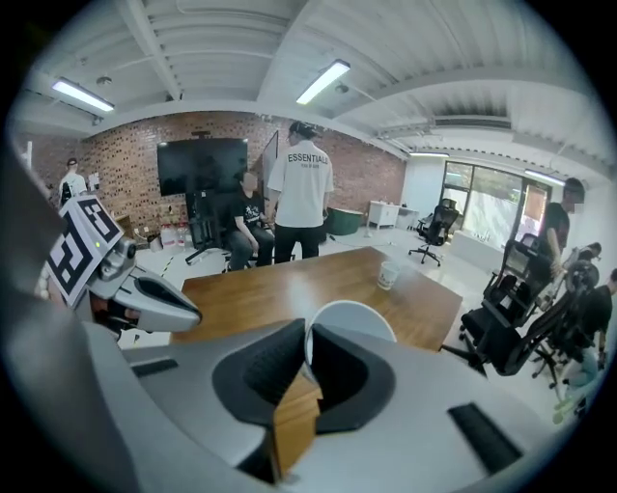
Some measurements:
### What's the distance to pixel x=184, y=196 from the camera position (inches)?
82.1 in

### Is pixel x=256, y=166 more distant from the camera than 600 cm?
no

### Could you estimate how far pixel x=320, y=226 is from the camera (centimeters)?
129.4 cm

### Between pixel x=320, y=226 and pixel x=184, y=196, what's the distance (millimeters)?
2582 mm

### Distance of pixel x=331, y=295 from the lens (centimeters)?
47.9 cm

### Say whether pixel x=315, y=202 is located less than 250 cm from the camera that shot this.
yes

